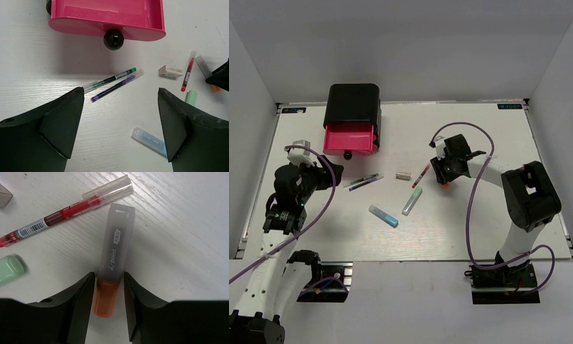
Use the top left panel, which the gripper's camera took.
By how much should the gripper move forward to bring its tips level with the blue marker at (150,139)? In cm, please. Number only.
2.8
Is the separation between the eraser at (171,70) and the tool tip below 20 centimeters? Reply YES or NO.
NO.
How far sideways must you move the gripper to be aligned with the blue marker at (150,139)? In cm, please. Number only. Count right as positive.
5.6
